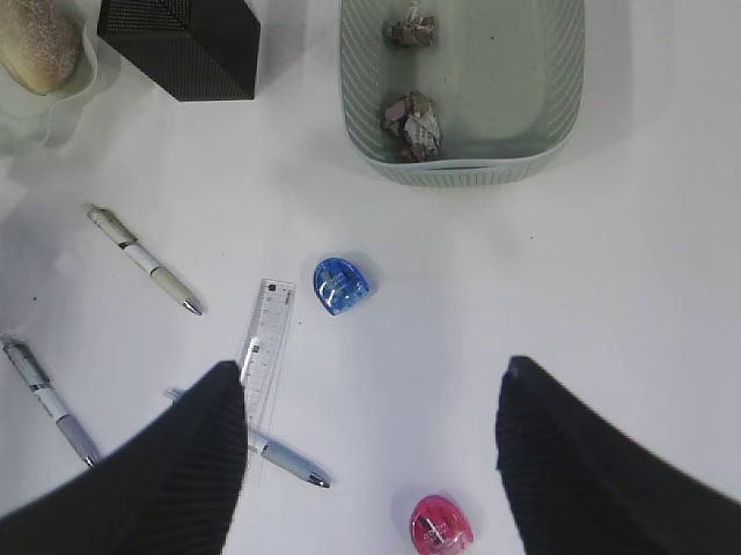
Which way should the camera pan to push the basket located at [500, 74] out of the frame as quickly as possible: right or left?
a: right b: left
b
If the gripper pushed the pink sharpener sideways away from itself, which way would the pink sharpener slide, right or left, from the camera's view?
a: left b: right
b
